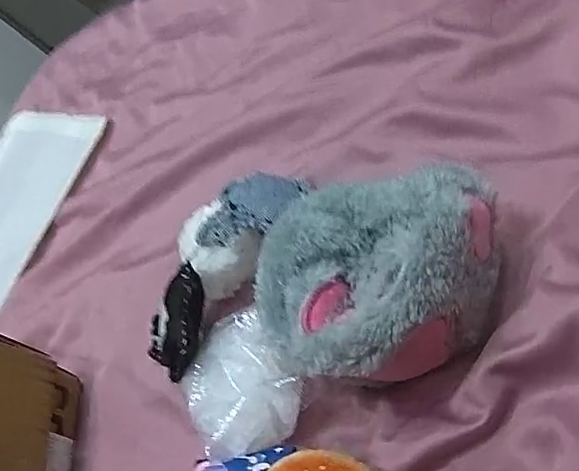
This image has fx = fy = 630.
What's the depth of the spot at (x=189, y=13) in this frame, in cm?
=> about 56.9 cm
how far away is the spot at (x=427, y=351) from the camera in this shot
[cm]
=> about 22.8 cm
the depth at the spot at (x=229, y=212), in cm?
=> about 31.6 cm
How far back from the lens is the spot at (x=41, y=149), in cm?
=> about 62.8 cm
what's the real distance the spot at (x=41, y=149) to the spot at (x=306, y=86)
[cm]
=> about 36.9 cm
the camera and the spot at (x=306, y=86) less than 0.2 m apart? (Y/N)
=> N
